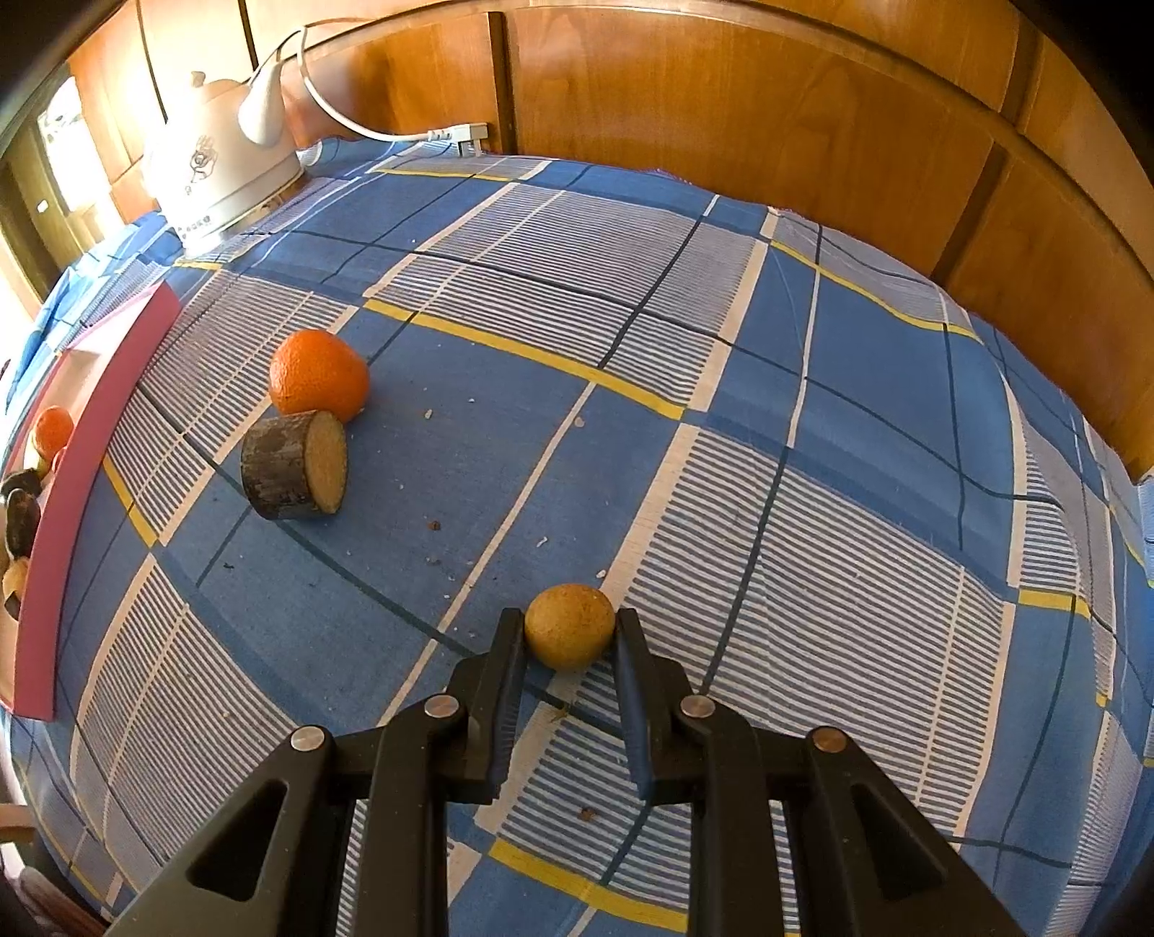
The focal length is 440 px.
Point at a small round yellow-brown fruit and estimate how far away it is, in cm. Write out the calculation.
Location: (570, 625)
Edge pixels: (524, 627), (614, 627)
Apparent size = 614 - 524 = 90 px
Real size ≈ 2.3 cm
Depth = focal length · real size / apparent size = 440 · 2.3 / 90 = 11.2 cm
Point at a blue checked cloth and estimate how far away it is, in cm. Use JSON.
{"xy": [722, 361], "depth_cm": 17.0}
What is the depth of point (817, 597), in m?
0.126
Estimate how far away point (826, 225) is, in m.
0.247
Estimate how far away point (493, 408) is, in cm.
16.1
